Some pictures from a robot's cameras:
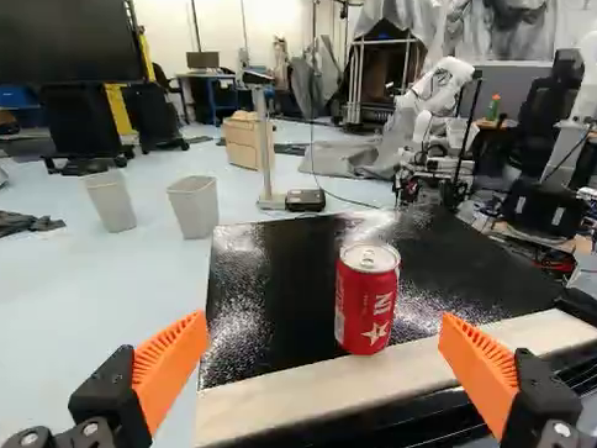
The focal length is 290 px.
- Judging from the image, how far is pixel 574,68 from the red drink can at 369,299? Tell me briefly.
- Close to 8.2 feet.
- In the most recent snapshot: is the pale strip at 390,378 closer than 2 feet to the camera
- yes
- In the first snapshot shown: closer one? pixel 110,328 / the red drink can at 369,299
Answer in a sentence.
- The red drink can at 369,299 is nearer.
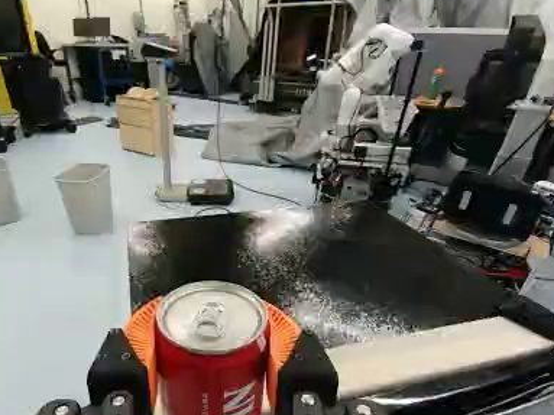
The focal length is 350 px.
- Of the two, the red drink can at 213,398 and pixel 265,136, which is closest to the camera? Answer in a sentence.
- The red drink can at 213,398 is nearer.
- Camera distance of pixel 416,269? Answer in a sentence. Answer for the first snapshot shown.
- The depth is 1.4 feet.
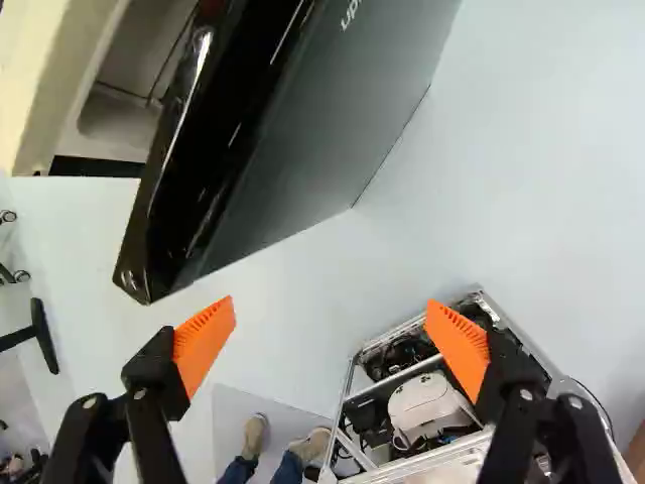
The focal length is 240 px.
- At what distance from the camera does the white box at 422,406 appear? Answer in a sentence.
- That's 1.7 feet.
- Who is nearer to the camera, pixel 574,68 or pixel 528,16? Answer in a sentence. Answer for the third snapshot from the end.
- I'd say pixel 574,68.
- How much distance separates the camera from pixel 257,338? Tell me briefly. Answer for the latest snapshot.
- 3.8 feet or so.
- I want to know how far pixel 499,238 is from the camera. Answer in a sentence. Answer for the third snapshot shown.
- The camera is 2.6 feet from pixel 499,238.
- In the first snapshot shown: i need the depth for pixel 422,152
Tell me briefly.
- Estimated at 7.8 feet.
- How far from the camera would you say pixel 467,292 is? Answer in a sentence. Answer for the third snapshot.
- It's 2.7 feet away.
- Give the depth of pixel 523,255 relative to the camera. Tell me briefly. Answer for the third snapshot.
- 2.6 feet, roughly.
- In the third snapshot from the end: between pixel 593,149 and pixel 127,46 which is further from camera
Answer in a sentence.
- I'd go with pixel 127,46.
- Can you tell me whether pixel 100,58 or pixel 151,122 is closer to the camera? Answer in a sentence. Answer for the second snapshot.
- Pixel 151,122 is in front.
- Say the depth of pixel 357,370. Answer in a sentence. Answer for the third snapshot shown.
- That's 3.3 feet.
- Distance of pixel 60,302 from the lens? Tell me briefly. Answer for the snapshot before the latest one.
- 4.8 feet or so.
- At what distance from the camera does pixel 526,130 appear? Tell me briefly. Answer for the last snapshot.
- 2.4 feet, roughly.
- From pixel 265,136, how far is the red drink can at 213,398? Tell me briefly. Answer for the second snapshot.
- 12.8 feet
